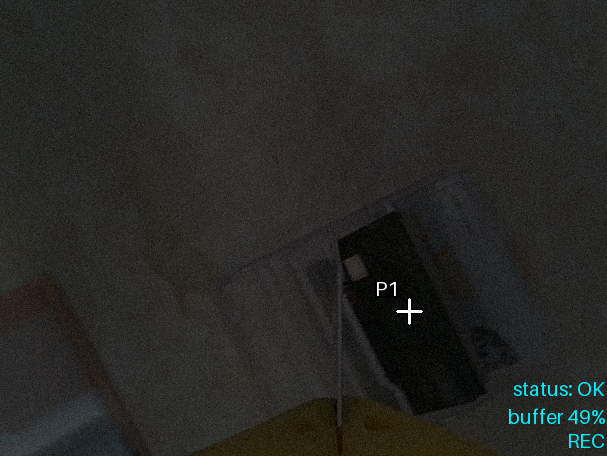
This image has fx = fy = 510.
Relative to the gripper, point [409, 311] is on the right.
